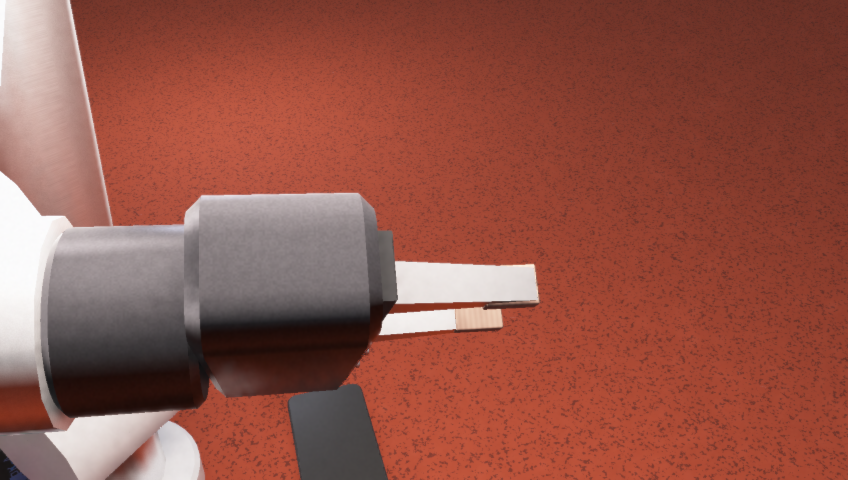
Question: Which of these is closer to the viewer: the surface at (x=735, y=122) or the surface at (x=345, y=469)?
Answer: The surface at (x=345, y=469)

Question: Which of these is closer to the viewer: the surface at (x=11, y=473) or the surface at (x=763, y=19)?
Answer: The surface at (x=11, y=473)

Question: Which of these is closer to the viewer: the surface at (x=8, y=183) or the surface at (x=299, y=310)?
Answer: The surface at (x=299, y=310)

